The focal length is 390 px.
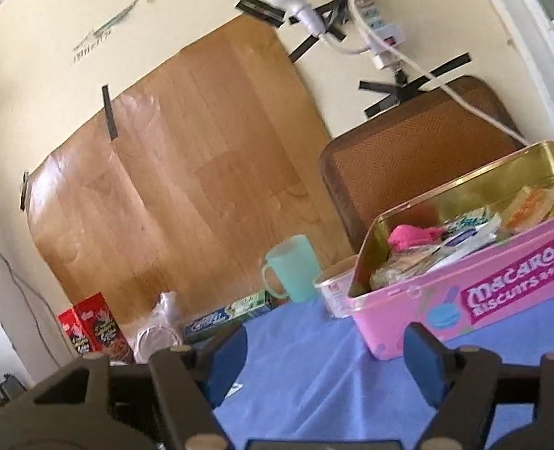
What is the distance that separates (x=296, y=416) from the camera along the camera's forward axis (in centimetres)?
33.7

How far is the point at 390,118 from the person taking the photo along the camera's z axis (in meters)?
0.70

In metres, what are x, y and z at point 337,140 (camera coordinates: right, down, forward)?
(0.114, -0.162, 0.742)

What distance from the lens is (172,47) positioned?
791mm

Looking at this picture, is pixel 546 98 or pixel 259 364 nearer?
pixel 259 364

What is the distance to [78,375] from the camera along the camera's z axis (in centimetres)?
7.8

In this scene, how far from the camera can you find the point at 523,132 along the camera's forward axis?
669 millimetres

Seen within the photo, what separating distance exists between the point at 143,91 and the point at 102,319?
0.50 metres

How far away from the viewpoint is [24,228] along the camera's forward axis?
970 mm

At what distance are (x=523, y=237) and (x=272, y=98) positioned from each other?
1.919 feet

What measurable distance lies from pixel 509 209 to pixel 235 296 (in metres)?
0.60

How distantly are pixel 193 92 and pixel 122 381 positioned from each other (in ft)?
2.57

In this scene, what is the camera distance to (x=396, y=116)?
0.70 metres

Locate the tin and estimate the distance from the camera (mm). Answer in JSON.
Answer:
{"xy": [511, 300], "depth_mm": 296}

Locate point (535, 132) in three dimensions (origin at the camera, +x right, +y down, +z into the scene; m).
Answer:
(0.516, -0.194, 0.662)

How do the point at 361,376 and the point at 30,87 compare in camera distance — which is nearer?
the point at 361,376

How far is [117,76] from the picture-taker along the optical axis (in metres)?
0.83

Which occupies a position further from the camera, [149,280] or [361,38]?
[149,280]
